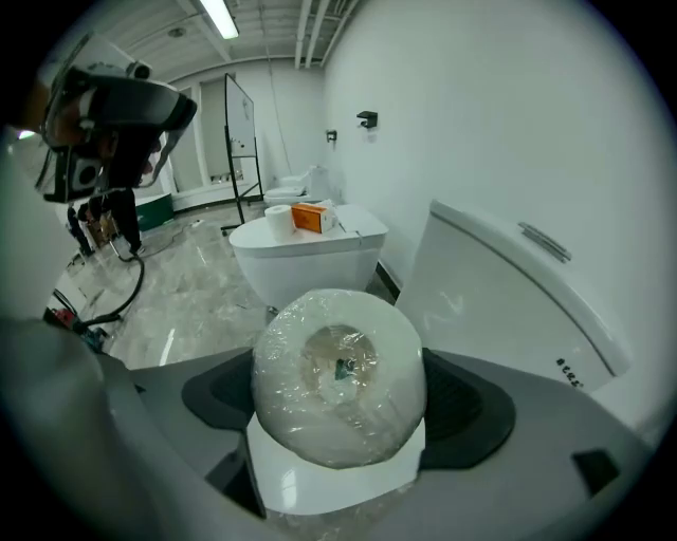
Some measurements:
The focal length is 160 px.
Is the toilet paper roll at 339,375 out past 29 millimeters from the camera?
[A] No
[B] Yes
B
Depth check: which is nearer the camera, pixel 254,277 or pixel 392,272?
[A] pixel 254,277
[B] pixel 392,272
A
Distance of pixel 243,142 from the lens?
[A] 846 millimeters
[B] 1383 millimeters
B
